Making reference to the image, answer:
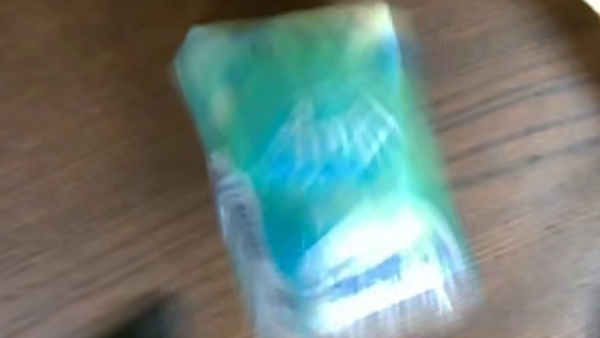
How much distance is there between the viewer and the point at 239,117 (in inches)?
5.25

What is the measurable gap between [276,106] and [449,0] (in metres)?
0.072

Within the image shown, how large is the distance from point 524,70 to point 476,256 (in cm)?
6.4

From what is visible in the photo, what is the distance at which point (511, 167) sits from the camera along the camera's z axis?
187 millimetres

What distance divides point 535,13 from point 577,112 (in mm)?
37

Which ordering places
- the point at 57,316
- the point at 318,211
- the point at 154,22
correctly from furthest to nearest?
1. the point at 57,316
2. the point at 154,22
3. the point at 318,211

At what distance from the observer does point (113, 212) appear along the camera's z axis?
17.9 cm

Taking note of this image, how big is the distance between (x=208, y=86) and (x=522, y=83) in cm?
10.0

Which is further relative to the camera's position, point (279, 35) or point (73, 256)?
point (73, 256)

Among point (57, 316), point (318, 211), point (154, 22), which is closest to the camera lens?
point (318, 211)

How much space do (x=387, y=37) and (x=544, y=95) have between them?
0.073 metres

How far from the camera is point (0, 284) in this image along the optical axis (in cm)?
18.2

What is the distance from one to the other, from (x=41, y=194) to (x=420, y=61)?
0.112 metres

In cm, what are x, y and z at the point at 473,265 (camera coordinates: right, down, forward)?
(5.8, 3.2, 19.6)

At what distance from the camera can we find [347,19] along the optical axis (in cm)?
13.6

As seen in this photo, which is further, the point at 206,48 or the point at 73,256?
the point at 73,256

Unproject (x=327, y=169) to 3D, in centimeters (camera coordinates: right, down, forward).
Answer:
(0.6, 0.0, 13.1)

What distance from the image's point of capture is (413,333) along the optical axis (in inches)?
7.91

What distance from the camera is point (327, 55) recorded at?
13.2cm

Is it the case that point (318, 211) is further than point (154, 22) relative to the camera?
No

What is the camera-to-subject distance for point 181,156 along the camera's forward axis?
175 mm

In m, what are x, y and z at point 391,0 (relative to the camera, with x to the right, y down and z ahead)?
(0.027, -0.049, 0.167)

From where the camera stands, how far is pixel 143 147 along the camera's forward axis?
0.174 meters
